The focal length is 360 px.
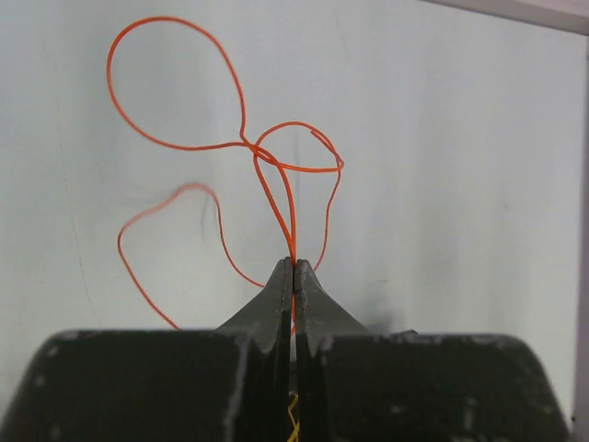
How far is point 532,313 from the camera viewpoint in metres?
0.525

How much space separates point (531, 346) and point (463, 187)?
0.928 ft

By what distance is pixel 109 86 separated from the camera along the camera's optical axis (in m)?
0.280

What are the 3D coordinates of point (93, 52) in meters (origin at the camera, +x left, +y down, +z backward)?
(0.157, -0.132, -0.274)

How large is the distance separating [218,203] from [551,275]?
0.510m

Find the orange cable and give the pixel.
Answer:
[292,230]

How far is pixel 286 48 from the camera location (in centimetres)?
33.6

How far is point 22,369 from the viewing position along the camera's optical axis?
27.4 centimetres

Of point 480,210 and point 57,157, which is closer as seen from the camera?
point 57,157

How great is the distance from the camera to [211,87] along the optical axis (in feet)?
1.022

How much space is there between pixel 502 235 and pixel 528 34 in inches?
10.51

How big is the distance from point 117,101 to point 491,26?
442 mm

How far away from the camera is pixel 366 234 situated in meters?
0.392

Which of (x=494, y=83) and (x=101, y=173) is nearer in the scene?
(x=101, y=173)

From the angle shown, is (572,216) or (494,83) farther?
(572,216)

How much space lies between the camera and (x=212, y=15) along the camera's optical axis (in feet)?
1.006

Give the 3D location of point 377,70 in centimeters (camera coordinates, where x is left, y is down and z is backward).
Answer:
(-8.5, -16.3, -38.0)

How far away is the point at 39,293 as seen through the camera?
0.274m
